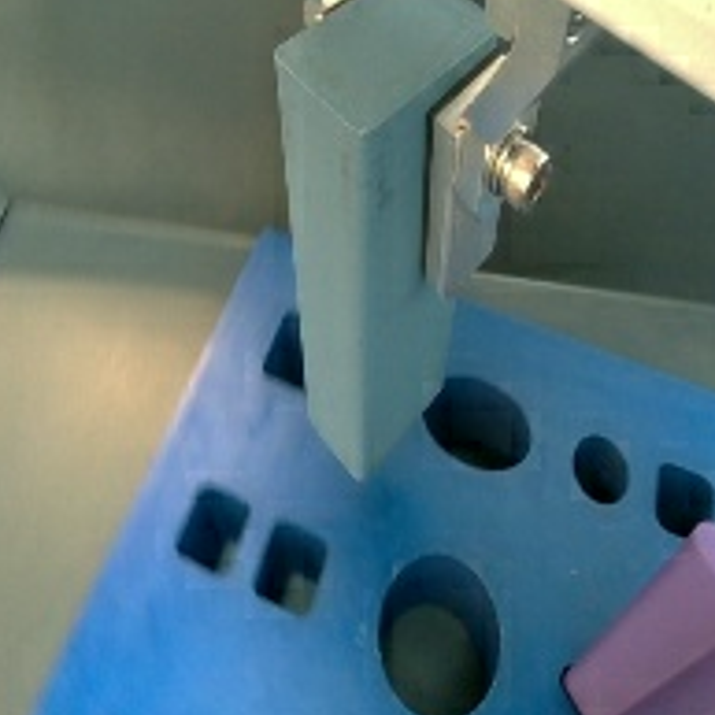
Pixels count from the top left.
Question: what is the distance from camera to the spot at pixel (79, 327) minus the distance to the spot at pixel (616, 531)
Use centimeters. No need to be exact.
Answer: That's about 11 centimetres.

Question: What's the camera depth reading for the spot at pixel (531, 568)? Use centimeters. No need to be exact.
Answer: Around 21 centimetres.

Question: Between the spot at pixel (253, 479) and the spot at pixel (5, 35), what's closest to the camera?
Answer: The spot at pixel (253, 479).

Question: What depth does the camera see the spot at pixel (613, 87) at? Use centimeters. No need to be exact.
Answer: About 27 centimetres from the camera.

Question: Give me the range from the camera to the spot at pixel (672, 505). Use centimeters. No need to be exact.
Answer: Estimated at 24 centimetres.

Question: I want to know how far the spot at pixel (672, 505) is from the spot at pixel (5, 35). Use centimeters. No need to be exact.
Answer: About 37 centimetres.

